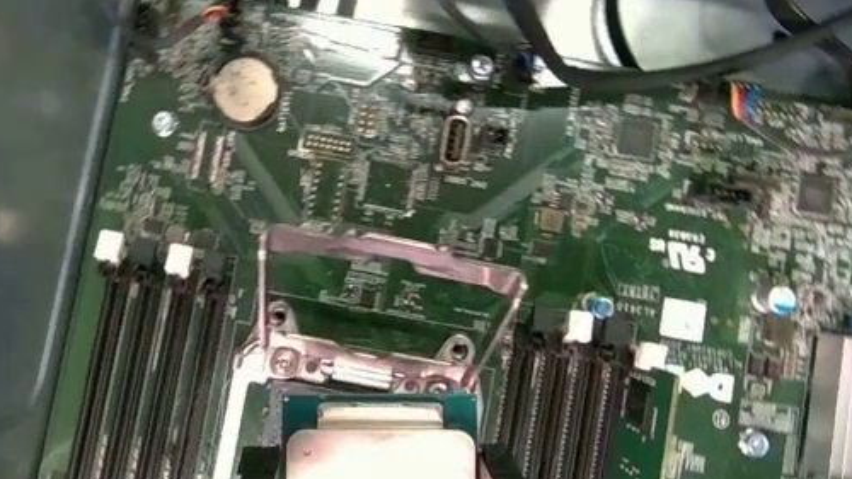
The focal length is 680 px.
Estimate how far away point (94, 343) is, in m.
0.20
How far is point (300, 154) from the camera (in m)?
0.21
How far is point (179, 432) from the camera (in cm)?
20.0
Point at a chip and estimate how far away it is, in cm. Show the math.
Location: (815, 188)
Edges: (814, 214), (818, 173)
Apparent span = √((818 - 814)² + (214 - 173)²) = 41 px
Real span ≈ 1.3 cm
Depth = focal length · real span / apparent span = 680 · 1.3 / 41 = 21.6 cm
